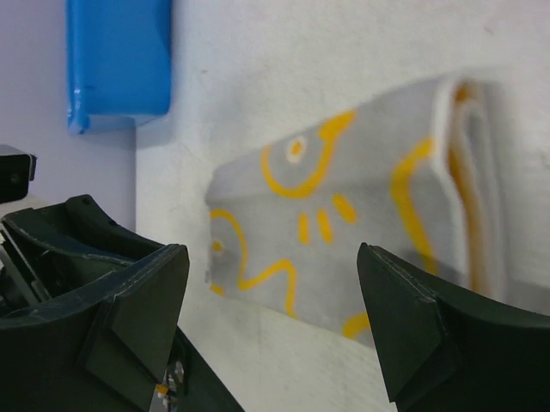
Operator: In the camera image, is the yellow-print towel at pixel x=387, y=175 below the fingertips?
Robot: no
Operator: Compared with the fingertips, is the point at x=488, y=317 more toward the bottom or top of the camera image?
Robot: bottom
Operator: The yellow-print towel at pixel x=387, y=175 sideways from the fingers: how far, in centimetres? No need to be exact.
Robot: right by 6 centimetres
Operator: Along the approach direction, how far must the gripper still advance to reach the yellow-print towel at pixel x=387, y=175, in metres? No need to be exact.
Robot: 0.03 metres
